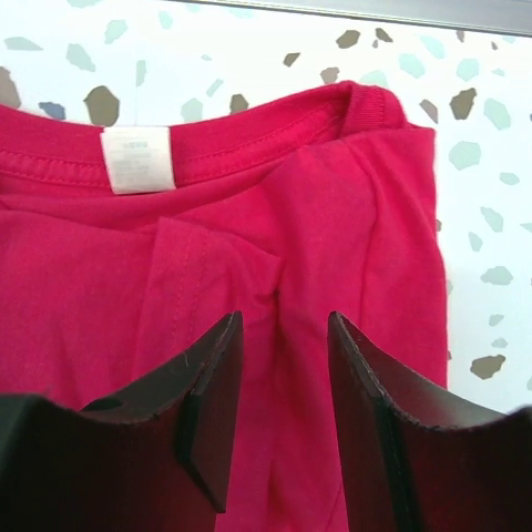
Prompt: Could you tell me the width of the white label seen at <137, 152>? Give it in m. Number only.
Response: 0.026

